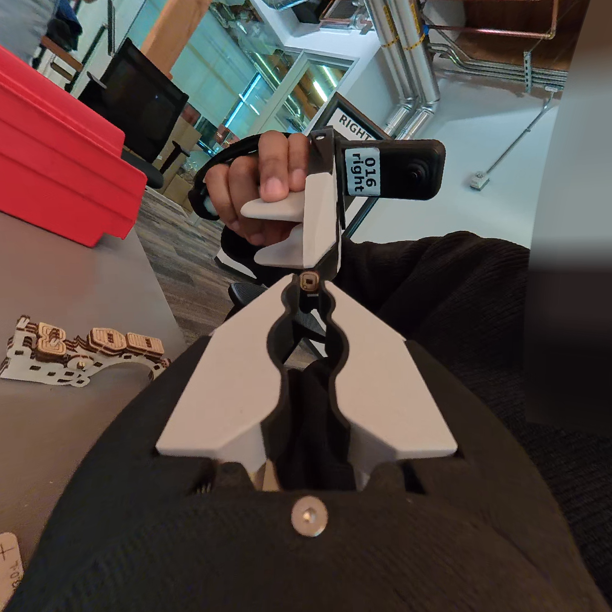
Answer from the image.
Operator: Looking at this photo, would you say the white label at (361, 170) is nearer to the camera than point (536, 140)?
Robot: Yes.
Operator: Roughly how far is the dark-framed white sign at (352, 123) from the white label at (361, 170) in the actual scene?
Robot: roughly 64.2 centimeters
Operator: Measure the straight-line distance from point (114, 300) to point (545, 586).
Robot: Roughly 33.0 centimeters in a straight line.
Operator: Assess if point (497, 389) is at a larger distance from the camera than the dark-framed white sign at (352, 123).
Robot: No.
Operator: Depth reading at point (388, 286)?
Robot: I'd estimate 42.1 centimeters.
